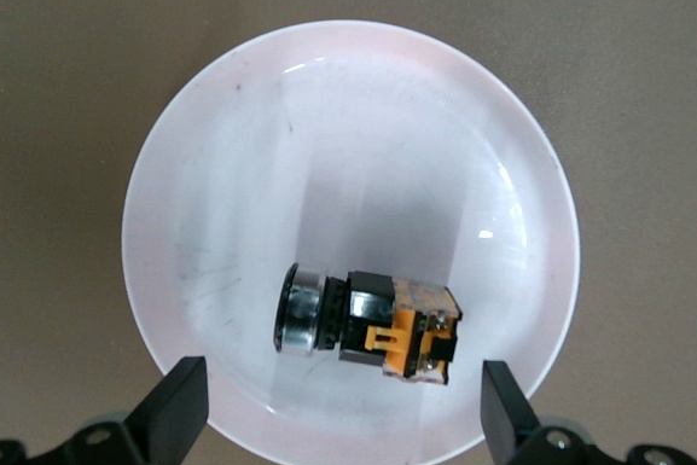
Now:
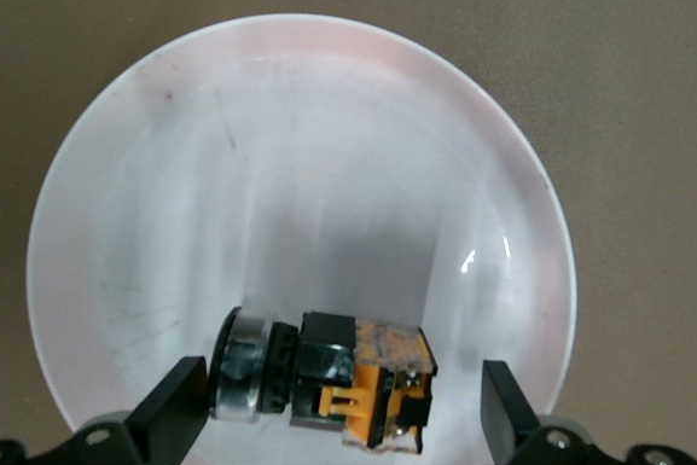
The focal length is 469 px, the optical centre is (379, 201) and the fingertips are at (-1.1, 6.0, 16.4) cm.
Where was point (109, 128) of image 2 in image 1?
[189, 114]
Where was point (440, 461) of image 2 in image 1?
[460, 401]
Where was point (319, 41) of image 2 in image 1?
[367, 43]
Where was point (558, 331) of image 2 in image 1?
[564, 290]
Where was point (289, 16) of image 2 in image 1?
[342, 22]
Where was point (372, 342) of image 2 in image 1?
[408, 294]
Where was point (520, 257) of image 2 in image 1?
[532, 229]
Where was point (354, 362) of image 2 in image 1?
[393, 308]
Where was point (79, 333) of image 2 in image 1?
[159, 286]
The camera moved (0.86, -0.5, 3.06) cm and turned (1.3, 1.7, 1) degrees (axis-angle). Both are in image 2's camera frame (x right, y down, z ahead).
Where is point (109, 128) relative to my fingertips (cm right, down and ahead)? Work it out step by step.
In image 1: (189, 114)
Lens distortion: small
Corrected for the turn = (189, 114) rotated by (-1.3, -1.7, -1) degrees = (172, 127)
Disparity in x = 172 - 109 = 63 px
Pixels from centre = 172 - 379 = -207 px
Depth = (focal length × move right - pixels from centre × move ahead) / disparity = (469 × 0.86 - (-207) × 3.06) / 63 = (403.34 - (-633.42)) / 63 = 1036.76 / 63 = 16.5 cm
Right of the camera = (x - centre x) × depth / focal length = (109 - 379) × 16.5 / 469 = -9.5 cm
Down from the camera = (y - centre y) × depth / focal length = (128 - 201) × 16.5 / 469 = -2.6 cm
From the fingertips = (right, down, depth) - fingertips = (-9.5, -2.6, 16.5) - (-1.1, 6.0, 16.4) = (-8.4, -8.6, 0.1) cm
Between the fingers? no
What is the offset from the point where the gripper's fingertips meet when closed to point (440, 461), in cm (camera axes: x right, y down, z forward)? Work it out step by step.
In image 1: (460, 401)
Lens distortion: small
Corrected for the turn = (460, 401) rotated by (-1.3, -1.7, -1) degrees = (450, 411)
Disparity in y = 411 - 461 = -50 px
Pixels from centre = 411 - 201 = 210 px
Depth = (focal length × move down - pixels from centre × move ahead) / disparity = (469 × (-0.5) - 210 × 3.06) / (-50) = (-234.5 - 642.6) / (-50) = -877.1 / (-50) = 17.5 cm
Right of the camera = (x - centre x) × depth / focal length = (440 - 379) × 17.5 / 469 = 2.3 cm
Down from the camera = (y - centre y) × depth / focal length = (461 - 201) × 17.5 / 469 = 9.7 cm
From the fingertips = (right, down, depth) - fingertips = (2.3, 9.7, 17.5) - (-1.1, 6.0, 16.4) = (3.4, 3.7, 1.1) cm
Between the fingers? no
